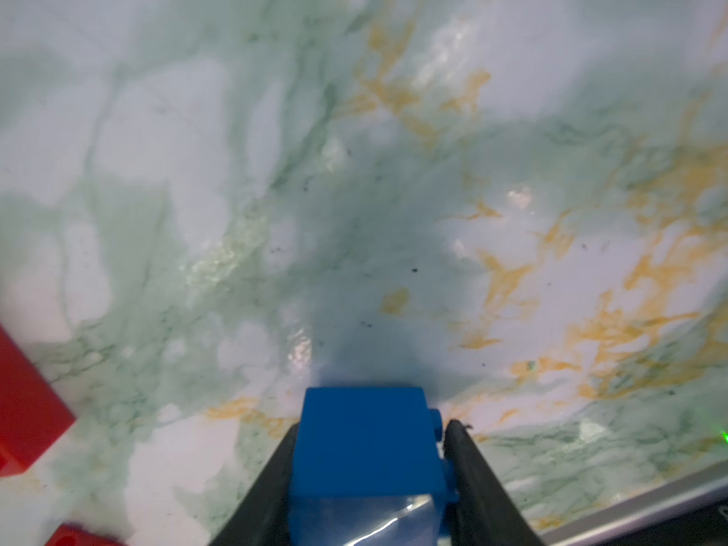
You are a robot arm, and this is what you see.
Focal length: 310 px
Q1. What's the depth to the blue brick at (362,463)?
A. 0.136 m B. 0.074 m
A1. B. 0.074 m

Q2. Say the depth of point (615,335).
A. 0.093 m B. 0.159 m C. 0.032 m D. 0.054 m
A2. A. 0.093 m

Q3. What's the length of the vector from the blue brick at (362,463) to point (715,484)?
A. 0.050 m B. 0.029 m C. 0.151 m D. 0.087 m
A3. C. 0.151 m

